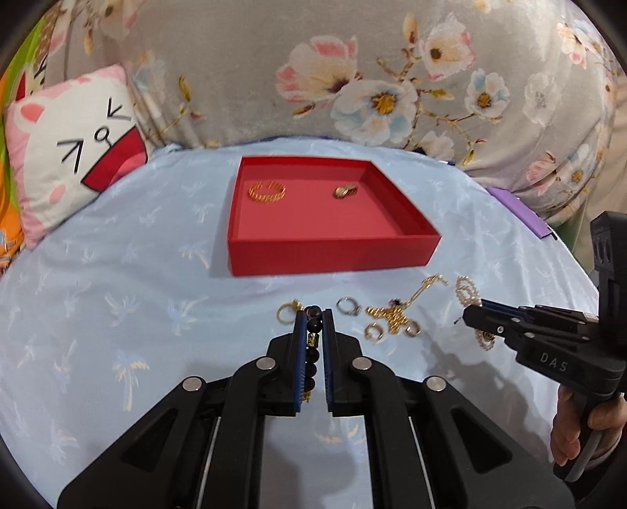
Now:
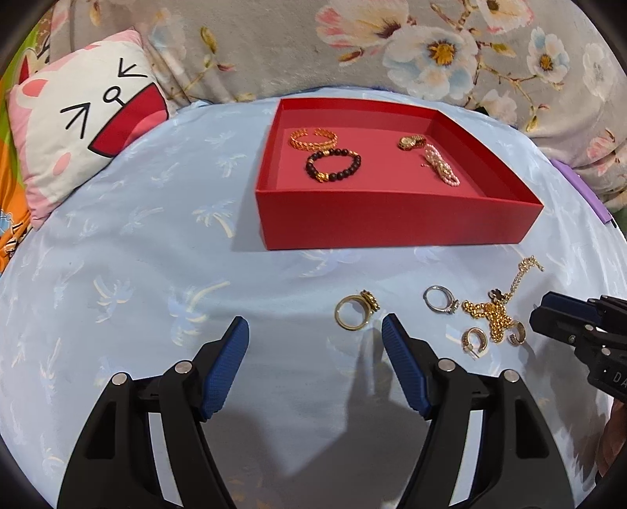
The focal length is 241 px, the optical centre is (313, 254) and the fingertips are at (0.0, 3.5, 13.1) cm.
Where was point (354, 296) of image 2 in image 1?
[289, 304]
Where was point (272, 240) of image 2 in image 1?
[237, 271]
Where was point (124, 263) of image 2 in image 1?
[127, 284]
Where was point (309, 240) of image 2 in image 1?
[261, 270]
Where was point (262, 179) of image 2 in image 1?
[230, 230]
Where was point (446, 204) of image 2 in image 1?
[361, 244]
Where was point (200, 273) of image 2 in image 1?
[187, 290]
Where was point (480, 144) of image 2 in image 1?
[399, 192]
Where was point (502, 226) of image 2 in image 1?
[408, 254]
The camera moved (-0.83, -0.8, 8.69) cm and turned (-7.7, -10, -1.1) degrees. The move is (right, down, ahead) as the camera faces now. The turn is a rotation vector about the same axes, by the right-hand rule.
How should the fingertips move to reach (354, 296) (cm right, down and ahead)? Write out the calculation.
Same point in image 1: (289, 304)
Lens distortion: small
Without the rotation = (289, 304) rotated by (7.7, 10, 1.1) degrees = (331, 271)
Disparity in y = 271 - 296 = -25 px
Pixels from centre = 271 - 254 = 17 px
Depth = (focal length * move down - pixels from centre * move ahead) / disparity = (241 * (-0.8) - 17 * 8.69) / (-25) = (-192.8 - 147.73) / (-25) = -340.53 / (-25) = 13.6 cm
Right of the camera = (x - centre x) * depth / focal length = (354 - 313) * 13.6 / 241 = 2.3 cm
Down from the camera = (y - centre y) * depth / focal length = (296 - 254) * 13.6 / 241 = 2.4 cm
Offset = (right, down, depth) - fingertips = (2.3, 2.4, 13.6) - (0.0, 3.5, 13.1) = (2.3, -1.1, 0.5) cm
Is that point where the fingertips would close? maybe
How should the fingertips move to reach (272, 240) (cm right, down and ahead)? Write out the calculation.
Same point in image 1: (237, 271)
Lens distortion: small
Without the rotation = (237, 271) rotated by (7.7, 10, 1.1) degrees = (281, 237)
Disparity in x = 281 - 272 = 9 px, too small to triangulate
Depth by eye: about 15.5 cm
Right of the camera = (x - centre x) * depth / focal length = (272 - 313) * 15.5 / 241 = -2.6 cm
Down from the camera = (y - centre y) * depth / focal length = (240 - 254) * 15.5 / 241 = -0.9 cm
Offset = (right, down, depth) - fingertips = (-2.6, -0.9, 15.5) - (0.0, 3.5, 13.1) = (-2.6, -4.4, 2.4) cm
Is that point where the fingertips would close? no
